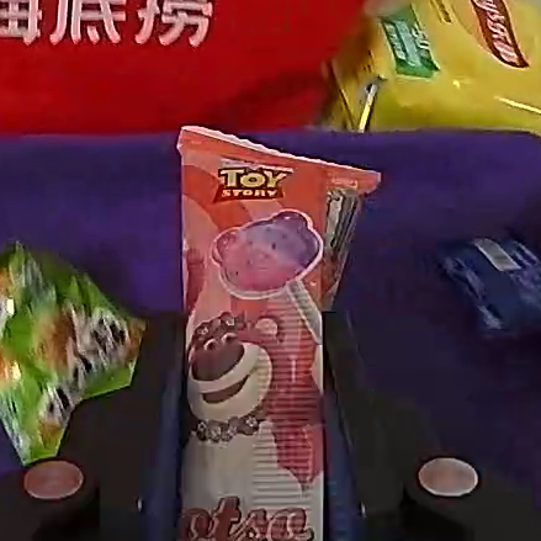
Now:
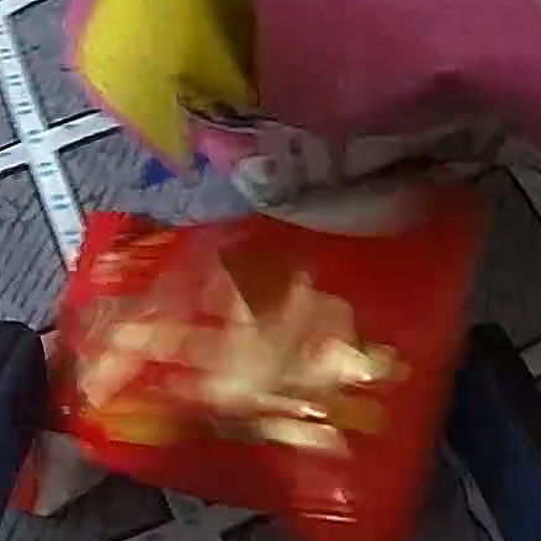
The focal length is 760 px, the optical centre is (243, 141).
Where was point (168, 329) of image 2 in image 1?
out of view
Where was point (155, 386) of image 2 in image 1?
out of view
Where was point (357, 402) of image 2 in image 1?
out of view
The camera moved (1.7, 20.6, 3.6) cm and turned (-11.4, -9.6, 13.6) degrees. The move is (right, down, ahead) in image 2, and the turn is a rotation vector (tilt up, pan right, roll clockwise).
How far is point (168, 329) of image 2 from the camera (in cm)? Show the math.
Same point in image 1: out of view, so can't triangulate
Depth: about 9.8 cm
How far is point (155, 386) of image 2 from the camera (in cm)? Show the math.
Same point in image 1: out of view, so can't triangulate
Depth: about 9.5 cm
